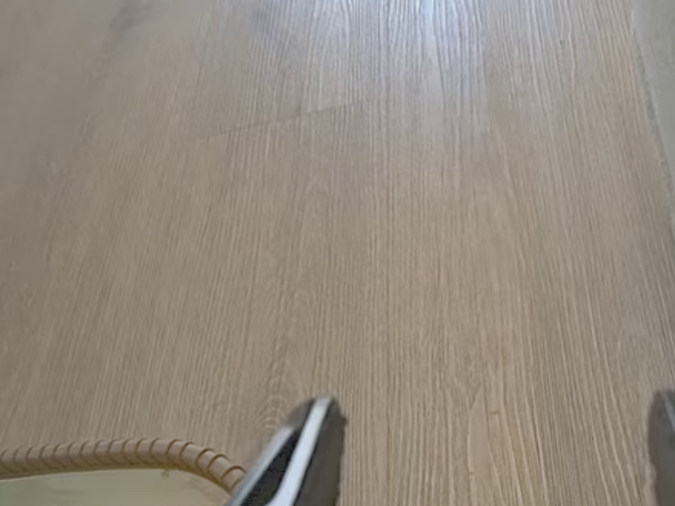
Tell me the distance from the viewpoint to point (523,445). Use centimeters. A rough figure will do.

41 cm.

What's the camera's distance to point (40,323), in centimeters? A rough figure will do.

61 cm.

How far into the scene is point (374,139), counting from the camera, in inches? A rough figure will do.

24 in.

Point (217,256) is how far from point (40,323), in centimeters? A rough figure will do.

14 cm.

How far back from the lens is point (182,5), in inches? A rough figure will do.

33 in.

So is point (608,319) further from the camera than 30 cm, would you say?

Yes.

